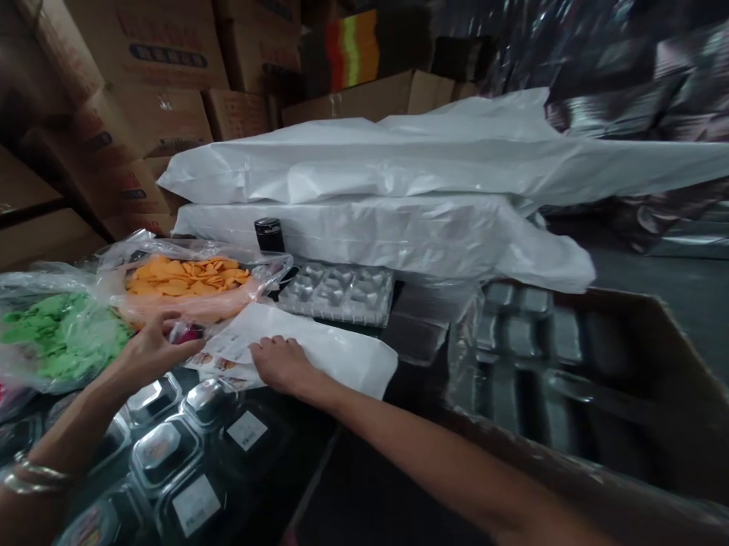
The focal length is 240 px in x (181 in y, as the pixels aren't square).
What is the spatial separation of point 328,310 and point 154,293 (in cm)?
37.4

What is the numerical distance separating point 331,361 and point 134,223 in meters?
1.051

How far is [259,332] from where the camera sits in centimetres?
42.6

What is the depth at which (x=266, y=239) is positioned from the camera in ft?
1.784

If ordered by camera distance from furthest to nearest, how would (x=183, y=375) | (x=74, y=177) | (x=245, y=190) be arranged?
(x=74, y=177)
(x=245, y=190)
(x=183, y=375)

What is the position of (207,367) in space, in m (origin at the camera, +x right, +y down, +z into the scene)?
(-0.257, 0.223, 0.348)

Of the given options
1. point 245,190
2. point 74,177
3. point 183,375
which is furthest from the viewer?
point 74,177

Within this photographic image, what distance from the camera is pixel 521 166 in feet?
1.494

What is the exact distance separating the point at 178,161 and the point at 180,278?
1.535 ft

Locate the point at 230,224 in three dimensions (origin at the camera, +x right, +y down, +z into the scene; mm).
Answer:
(-392, -201, 647)

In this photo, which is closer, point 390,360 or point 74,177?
point 390,360

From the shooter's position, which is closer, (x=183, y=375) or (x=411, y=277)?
(x=183, y=375)

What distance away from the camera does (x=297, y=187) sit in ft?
1.751

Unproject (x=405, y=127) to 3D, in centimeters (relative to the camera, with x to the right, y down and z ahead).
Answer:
(8.6, -45.7, 64.6)

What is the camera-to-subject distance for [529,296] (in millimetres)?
1181

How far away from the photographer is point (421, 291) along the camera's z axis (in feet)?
2.207

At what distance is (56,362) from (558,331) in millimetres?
1434

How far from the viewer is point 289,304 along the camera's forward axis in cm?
49.0

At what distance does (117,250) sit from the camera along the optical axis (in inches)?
16.05

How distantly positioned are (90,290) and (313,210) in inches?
20.41

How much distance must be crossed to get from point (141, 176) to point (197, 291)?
615 millimetres

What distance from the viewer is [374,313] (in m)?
0.475
